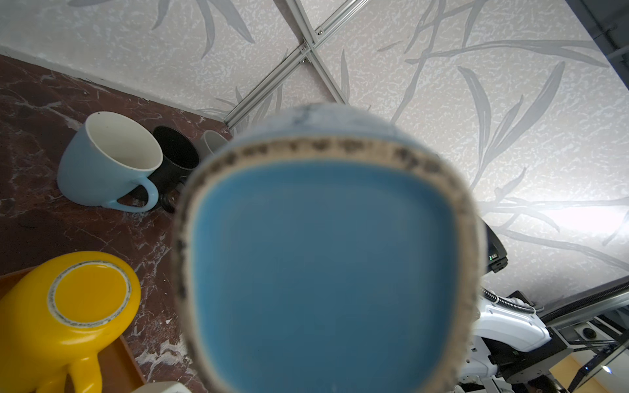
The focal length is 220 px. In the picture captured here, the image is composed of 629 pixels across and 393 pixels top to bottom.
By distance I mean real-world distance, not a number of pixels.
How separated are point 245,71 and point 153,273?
58.6 cm

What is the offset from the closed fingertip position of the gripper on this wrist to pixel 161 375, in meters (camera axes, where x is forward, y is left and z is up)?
(0.178, 0.188, -0.158)

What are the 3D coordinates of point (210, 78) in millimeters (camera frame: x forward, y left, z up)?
(621, 289, 308)

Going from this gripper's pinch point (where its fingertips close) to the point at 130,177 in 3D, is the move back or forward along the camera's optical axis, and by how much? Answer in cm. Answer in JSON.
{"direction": "forward", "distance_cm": 18.1}

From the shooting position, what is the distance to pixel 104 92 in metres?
0.412

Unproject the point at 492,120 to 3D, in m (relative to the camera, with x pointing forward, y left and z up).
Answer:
(0.624, -0.508, 0.200)

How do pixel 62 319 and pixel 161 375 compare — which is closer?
pixel 62 319

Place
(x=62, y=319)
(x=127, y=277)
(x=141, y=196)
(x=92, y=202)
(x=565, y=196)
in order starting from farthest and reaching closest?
(x=565, y=196) → (x=141, y=196) → (x=92, y=202) → (x=127, y=277) → (x=62, y=319)

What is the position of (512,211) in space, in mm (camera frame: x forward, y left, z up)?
(633, -572, -41)

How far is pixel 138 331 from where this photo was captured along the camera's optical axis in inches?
10.83

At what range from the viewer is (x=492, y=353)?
0.391 m

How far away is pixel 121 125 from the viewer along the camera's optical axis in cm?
29.6

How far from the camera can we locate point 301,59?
72.0 cm

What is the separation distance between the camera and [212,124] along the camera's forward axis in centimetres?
67.8

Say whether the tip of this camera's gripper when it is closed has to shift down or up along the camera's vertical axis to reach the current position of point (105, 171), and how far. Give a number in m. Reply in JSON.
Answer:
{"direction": "up", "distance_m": 0.077}

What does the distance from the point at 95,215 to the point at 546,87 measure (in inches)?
39.49

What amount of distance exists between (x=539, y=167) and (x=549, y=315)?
1.254 feet

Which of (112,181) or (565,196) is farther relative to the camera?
(565,196)

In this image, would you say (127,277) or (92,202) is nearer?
(127,277)

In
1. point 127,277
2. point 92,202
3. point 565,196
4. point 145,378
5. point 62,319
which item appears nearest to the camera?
point 62,319

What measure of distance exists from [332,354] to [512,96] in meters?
0.826

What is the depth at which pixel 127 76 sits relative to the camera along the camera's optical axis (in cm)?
47.4

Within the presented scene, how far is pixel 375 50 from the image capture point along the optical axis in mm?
686

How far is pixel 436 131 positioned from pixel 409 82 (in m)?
0.162

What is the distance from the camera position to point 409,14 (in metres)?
0.652

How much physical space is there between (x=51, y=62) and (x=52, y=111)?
124mm

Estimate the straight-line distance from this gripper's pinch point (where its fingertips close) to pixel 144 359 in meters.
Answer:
0.300
